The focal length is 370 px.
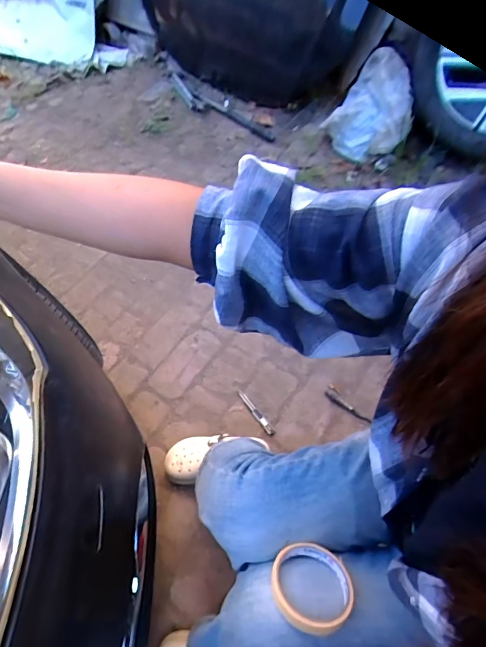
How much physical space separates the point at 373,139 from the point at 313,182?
25.2 cm

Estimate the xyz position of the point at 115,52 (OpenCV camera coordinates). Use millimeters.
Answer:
(-671, -1425, 1959)

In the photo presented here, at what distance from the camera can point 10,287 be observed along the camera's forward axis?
48.9 centimetres

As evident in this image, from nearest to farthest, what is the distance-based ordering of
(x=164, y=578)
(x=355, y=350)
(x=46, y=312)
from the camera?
1. (x=355, y=350)
2. (x=46, y=312)
3. (x=164, y=578)

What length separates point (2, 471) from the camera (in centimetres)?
35.0

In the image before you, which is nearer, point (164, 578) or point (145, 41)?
point (164, 578)

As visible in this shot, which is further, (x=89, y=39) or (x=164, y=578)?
(x=89, y=39)

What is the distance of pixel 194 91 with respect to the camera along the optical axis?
1.82 m

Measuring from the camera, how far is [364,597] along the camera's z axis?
1.352 ft

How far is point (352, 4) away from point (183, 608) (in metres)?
1.66

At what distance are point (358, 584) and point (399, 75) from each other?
1.54 meters

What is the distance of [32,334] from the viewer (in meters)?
0.45

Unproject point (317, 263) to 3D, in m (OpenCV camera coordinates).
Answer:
(0.061, -0.049, 0.306)

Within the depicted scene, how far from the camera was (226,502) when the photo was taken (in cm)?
45.1

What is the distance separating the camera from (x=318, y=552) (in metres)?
0.44

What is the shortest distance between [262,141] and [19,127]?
4.000 ft

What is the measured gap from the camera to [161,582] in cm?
80.0

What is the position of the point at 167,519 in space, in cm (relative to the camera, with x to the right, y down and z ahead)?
(-17.5, 45.2, 85.6)

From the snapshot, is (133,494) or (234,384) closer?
(133,494)

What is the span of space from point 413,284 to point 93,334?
1.10m

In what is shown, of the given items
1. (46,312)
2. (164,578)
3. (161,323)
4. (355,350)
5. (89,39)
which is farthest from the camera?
(89,39)

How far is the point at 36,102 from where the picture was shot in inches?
76.16

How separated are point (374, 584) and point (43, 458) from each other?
0.40 metres
